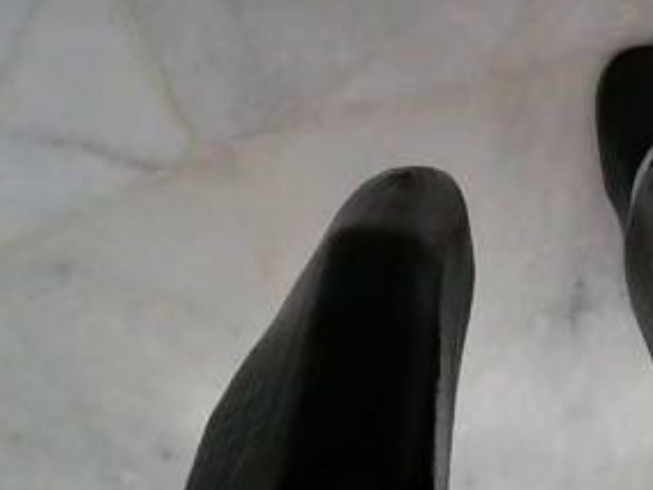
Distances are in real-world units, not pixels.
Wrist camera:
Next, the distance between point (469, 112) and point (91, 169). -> 0.283 meters
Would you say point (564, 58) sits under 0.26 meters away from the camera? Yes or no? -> no
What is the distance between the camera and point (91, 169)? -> 0.726 meters
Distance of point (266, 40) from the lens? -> 0.667 meters
